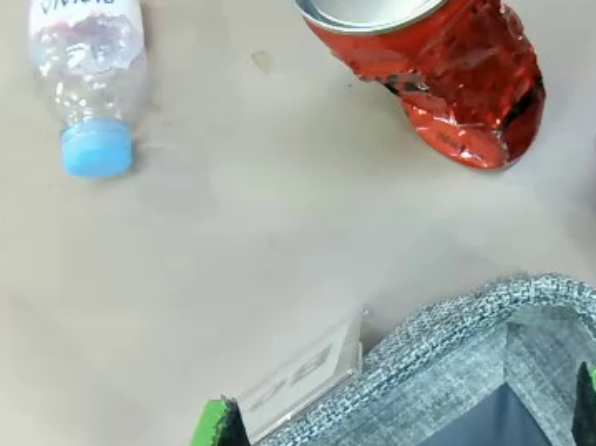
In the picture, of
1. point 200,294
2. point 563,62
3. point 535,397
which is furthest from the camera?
point 200,294

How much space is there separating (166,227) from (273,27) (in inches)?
4.22

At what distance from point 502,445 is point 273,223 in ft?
0.441

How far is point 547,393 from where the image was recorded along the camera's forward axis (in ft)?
0.684

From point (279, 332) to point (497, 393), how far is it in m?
0.095

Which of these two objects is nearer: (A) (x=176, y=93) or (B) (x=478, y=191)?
(B) (x=478, y=191)

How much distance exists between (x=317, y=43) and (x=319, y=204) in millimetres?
75

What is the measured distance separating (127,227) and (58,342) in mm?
71

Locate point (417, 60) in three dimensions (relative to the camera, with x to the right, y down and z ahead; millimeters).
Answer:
(30, -40, 144)

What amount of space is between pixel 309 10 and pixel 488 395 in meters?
0.158

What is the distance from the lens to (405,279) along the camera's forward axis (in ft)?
0.801

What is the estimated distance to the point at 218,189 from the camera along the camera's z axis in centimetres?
27.2

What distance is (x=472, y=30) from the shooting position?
14.6 centimetres

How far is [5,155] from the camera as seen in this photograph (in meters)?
0.313

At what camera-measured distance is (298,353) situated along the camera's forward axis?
0.830 ft

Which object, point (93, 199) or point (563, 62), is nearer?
point (563, 62)

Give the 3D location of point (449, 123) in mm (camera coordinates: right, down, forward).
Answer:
(50, -33, 193)

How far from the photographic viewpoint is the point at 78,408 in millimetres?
281

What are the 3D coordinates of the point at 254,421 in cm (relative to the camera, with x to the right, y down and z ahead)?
(-1.5, 6.8, 19.9)

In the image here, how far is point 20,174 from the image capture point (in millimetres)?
308

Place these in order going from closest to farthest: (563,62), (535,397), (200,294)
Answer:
(535,397), (563,62), (200,294)

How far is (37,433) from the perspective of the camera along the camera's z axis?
287mm

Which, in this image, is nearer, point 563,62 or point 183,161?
point 563,62
